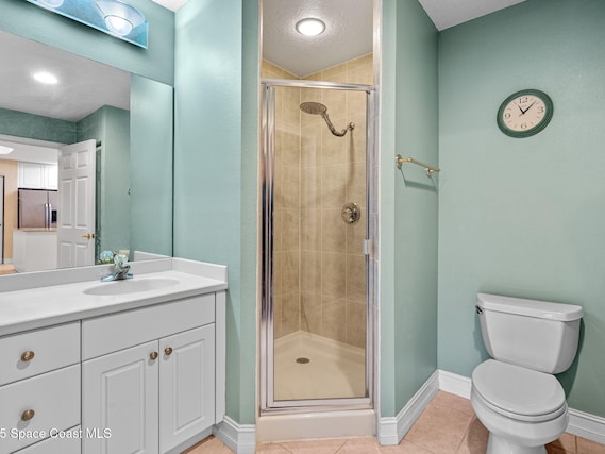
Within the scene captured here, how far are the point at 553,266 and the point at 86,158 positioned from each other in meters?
2.71

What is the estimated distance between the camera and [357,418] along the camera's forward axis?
5.89 ft

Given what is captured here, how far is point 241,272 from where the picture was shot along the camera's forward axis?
5.48 feet

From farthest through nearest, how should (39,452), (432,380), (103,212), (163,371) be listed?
(432,380) → (103,212) → (163,371) → (39,452)

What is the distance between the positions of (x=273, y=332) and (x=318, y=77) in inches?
84.9

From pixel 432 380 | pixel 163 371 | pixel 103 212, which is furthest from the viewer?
pixel 432 380

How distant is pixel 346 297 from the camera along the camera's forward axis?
6.97 ft

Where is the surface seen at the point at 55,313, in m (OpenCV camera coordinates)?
(-0.87, 0.31, 1.16)

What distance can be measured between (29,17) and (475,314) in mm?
2990

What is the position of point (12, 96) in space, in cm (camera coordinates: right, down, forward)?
(-136, -61, 154)

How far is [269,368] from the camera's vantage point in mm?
1792

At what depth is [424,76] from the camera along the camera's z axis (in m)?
2.08

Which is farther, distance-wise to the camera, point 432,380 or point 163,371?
point 432,380

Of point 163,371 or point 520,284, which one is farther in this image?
point 520,284

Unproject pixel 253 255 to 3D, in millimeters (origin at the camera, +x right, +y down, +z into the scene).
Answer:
(-253, 150, 1691)

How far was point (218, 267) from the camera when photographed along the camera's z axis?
1.74 meters

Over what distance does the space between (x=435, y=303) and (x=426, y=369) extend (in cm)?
44

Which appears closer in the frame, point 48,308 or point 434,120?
point 48,308

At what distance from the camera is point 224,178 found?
5.64 feet

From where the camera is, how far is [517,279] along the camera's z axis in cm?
200

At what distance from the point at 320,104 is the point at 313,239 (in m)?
0.86

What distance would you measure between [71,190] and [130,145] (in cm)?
41

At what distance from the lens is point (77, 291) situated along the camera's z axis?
5.03 ft
